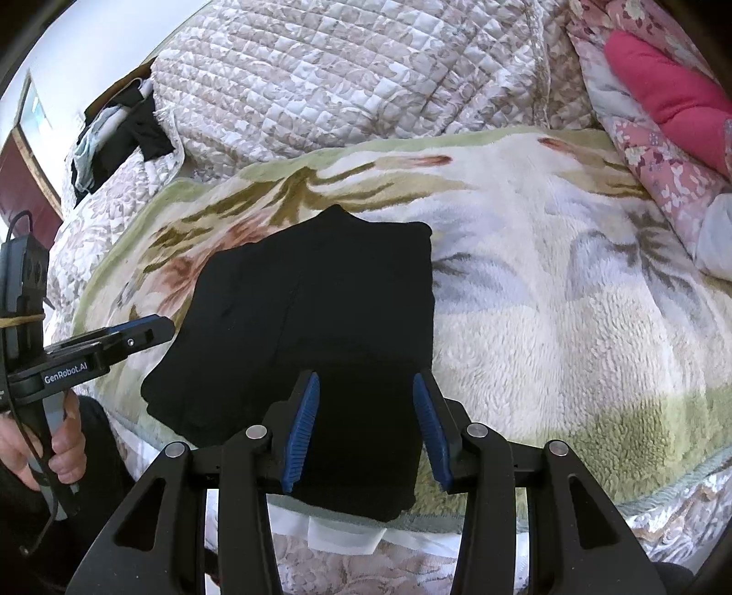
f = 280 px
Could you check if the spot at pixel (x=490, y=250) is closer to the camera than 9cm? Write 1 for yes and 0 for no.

0

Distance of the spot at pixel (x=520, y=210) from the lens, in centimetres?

approx. 21.8cm

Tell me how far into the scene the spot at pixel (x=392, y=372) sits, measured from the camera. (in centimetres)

approx. 14.1cm

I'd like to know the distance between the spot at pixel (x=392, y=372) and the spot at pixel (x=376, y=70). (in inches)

approx. 18.1in

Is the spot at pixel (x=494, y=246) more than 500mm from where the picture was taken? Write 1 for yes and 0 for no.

0

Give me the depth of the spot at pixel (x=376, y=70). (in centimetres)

approx. 33.7cm

